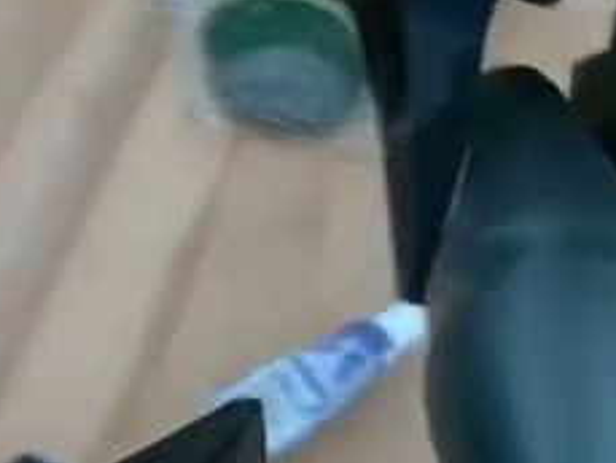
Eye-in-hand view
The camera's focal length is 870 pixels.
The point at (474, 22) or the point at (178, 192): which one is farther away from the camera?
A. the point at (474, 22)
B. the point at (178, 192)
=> B.
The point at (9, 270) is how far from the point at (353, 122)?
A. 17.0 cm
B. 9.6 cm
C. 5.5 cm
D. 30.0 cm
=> A.
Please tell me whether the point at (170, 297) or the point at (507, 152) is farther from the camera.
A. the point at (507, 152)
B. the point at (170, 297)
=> B.
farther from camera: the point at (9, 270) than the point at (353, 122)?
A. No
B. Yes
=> A.
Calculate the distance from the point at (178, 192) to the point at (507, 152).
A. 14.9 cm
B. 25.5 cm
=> B.
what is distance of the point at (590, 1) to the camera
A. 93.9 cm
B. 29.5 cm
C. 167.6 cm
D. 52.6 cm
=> D.
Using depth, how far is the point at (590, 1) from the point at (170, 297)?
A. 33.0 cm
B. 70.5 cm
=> A.
